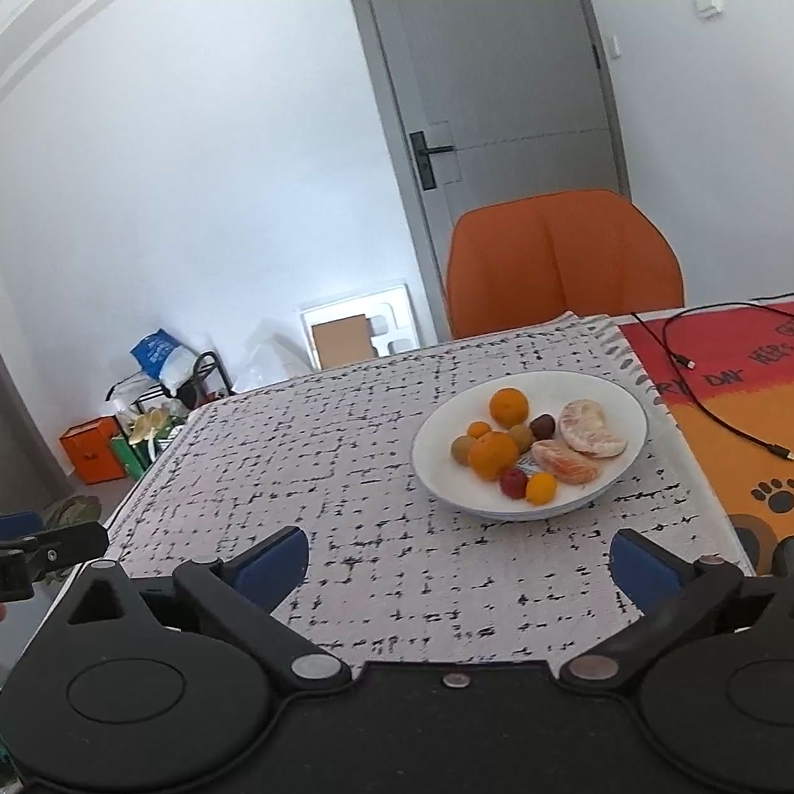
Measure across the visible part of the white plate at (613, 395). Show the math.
True size ≈ 20.0 cm
Edges: (414, 470), (646, 423)
Size in the image = √((646 − 414)² + (470 − 423)²) = 237 px
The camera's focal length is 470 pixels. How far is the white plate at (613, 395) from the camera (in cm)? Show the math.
Distance = focal length × true size ÷ size in the image = 470 × 20.0 ÷ 237 = 39.7 cm
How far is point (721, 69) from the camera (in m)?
0.749
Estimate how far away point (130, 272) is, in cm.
175.0
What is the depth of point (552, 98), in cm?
146.3
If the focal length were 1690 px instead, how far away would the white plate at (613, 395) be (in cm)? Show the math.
Distance = focal length × true size ÷ size in the image = 1690 × 20.0 ÷ 237 = 142.6 cm
